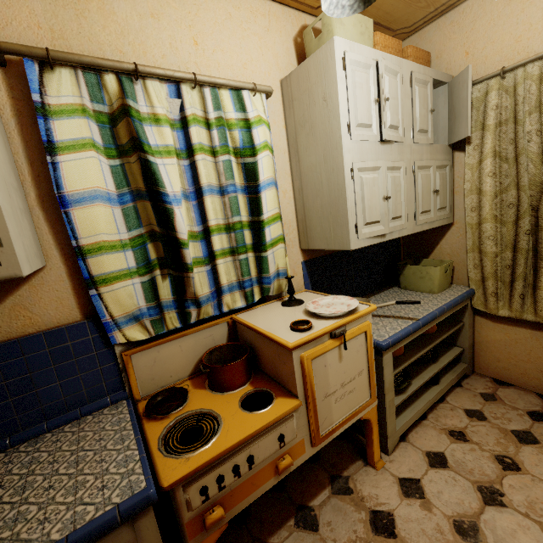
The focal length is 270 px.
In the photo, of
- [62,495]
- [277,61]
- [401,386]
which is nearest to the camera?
[62,495]

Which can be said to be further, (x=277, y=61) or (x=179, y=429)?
(x=277, y=61)

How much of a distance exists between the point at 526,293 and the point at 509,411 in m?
0.87

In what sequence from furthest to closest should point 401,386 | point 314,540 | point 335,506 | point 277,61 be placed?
point 401,386 → point 277,61 → point 335,506 → point 314,540

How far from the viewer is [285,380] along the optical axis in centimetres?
133

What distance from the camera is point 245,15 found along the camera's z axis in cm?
161

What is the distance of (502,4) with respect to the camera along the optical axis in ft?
5.91

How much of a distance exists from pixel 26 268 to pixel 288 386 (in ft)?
3.66

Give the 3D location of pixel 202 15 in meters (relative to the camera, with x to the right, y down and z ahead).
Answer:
(-0.38, -1.39, 1.48)

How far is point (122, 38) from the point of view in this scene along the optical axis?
1286 millimetres

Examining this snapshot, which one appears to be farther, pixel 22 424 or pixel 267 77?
pixel 267 77

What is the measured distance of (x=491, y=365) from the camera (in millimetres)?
2332

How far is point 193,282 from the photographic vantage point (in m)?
1.44

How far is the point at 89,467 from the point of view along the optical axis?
100 centimetres

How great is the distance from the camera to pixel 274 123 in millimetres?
1789

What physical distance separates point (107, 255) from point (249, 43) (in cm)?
150

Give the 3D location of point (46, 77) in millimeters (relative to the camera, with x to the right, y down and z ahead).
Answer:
(-910, -783, 1097)

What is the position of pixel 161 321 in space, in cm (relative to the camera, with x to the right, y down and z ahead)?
(-58, 26, 142)

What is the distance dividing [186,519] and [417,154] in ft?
7.77

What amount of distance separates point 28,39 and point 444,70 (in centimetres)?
265

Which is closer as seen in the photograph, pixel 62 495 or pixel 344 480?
pixel 62 495

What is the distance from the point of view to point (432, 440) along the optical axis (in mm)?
1830

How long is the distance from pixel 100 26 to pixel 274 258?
1400 mm
